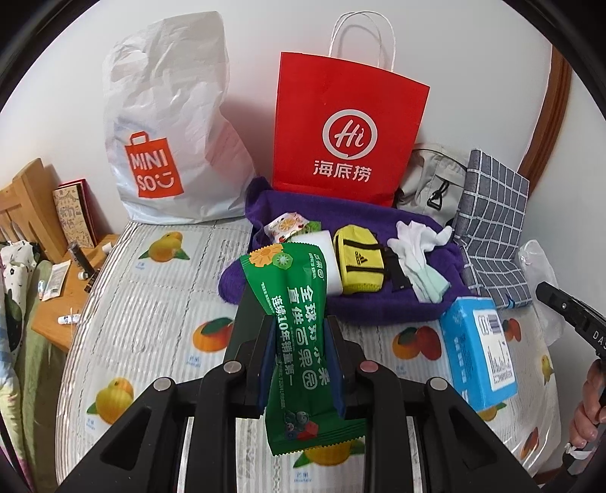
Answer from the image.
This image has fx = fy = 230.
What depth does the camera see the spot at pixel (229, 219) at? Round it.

The depth of the spot at pixel (229, 219) is 38 centimetres.

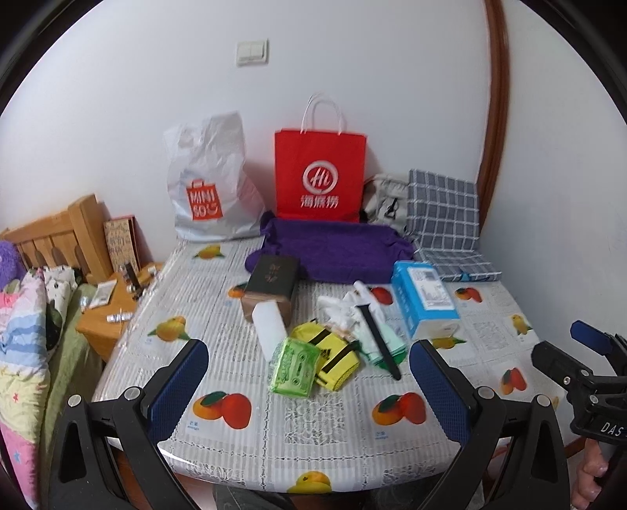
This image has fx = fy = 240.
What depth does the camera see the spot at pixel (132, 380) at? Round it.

The depth of the spot at pixel (132, 380) is 28 centimetres.

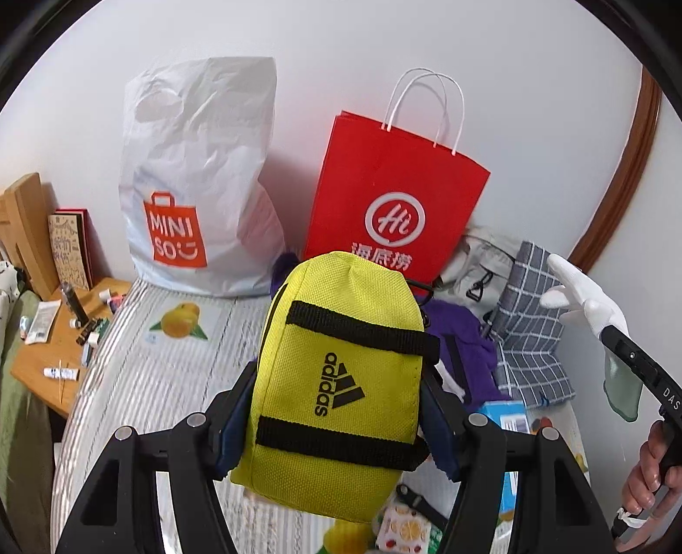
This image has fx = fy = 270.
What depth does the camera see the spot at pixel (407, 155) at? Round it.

The depth of the spot at pixel (407, 155) is 31 centimetres.

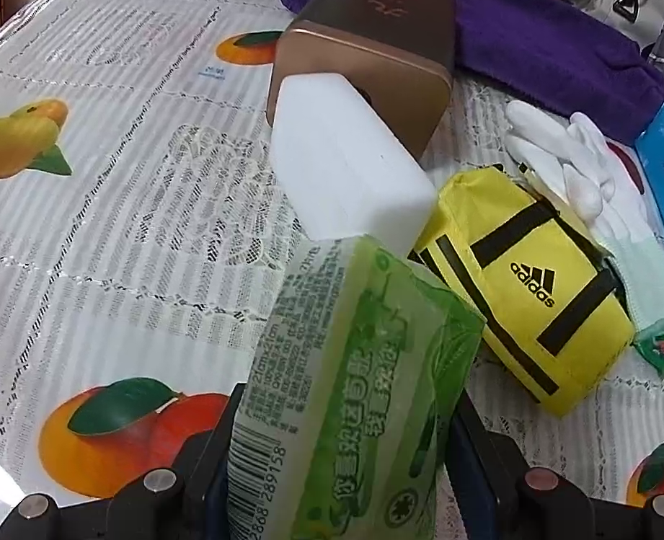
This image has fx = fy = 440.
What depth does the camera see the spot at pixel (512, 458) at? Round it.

The depth of the spot at pixel (512, 458) is 8 centimetres.

